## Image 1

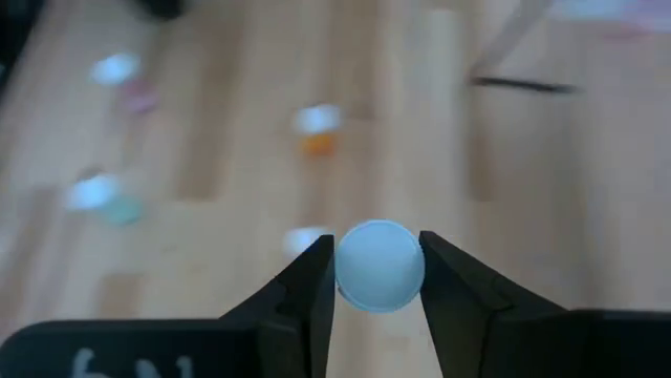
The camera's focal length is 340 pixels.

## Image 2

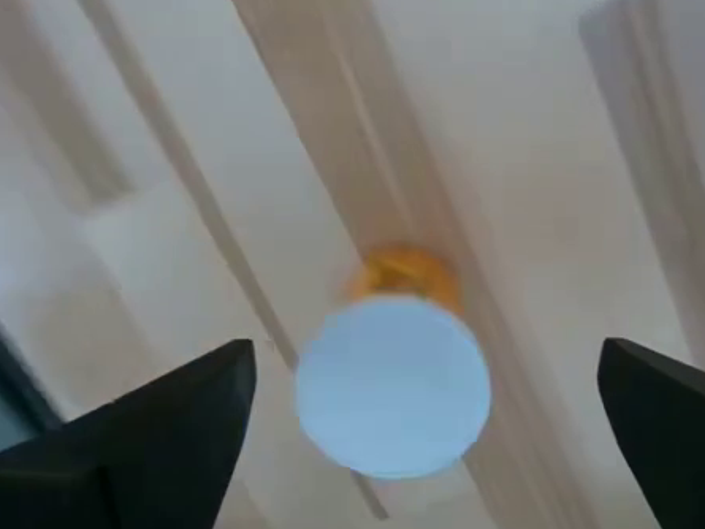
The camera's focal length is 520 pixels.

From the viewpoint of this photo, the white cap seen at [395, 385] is five inches away.
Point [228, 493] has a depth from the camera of nine inches.
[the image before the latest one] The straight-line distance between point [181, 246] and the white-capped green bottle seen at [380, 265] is eleven inches.
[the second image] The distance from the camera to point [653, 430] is three inches.
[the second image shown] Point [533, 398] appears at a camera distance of seven inches.
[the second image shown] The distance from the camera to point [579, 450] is seven inches.
